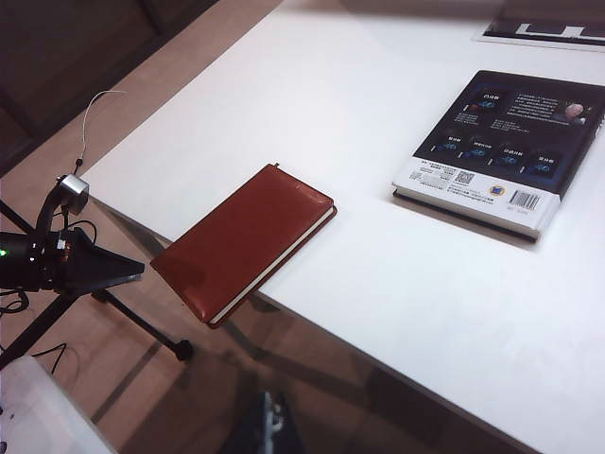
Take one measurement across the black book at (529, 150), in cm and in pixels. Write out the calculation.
Actual size ~ 17.6 cm
Opposite edges: (440, 120), (579, 167)
Size in pixels = sqrt((579 - 440)**2 + (167 - 120)**2) = 147 px
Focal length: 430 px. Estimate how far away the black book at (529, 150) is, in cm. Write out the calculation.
Distance = focal length * actual size / size in pixels = 430 * 17.6 / 147 = 51.5 cm
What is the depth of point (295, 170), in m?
0.643
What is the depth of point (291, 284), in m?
0.515
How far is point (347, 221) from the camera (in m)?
0.551
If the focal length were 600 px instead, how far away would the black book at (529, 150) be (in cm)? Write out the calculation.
Distance = focal length * actual size / size in pixels = 600 * 17.6 / 147 = 71.8 cm
